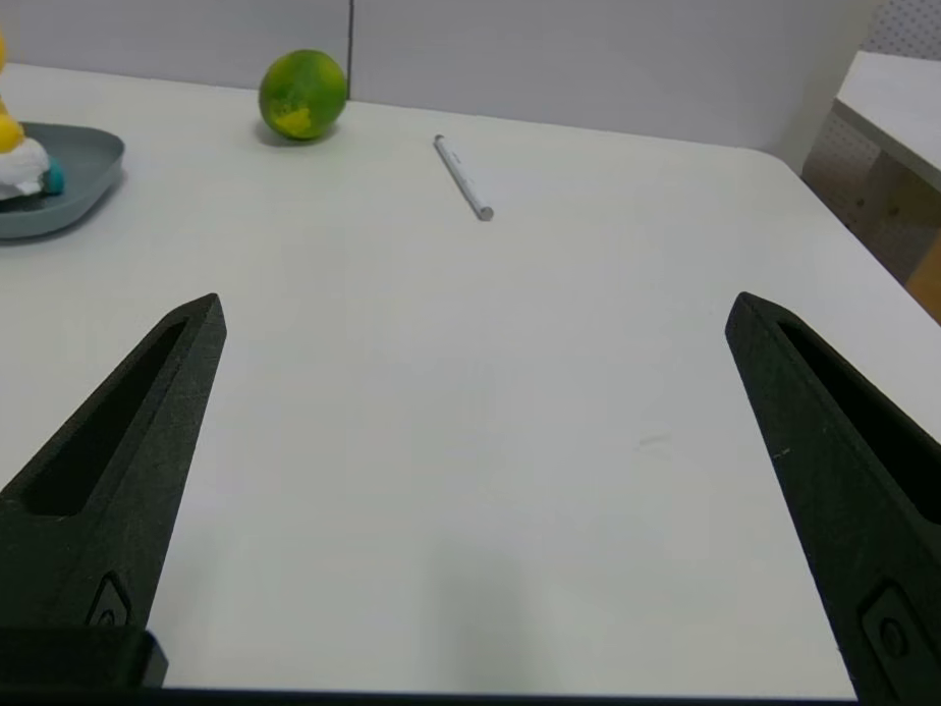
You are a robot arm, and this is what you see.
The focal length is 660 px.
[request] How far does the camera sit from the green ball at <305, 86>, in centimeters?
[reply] 49.2
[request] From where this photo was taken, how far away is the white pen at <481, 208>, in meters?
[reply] 0.450
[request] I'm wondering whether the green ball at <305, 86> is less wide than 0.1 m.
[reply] Yep
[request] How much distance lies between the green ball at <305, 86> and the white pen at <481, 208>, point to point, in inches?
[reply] 6.6
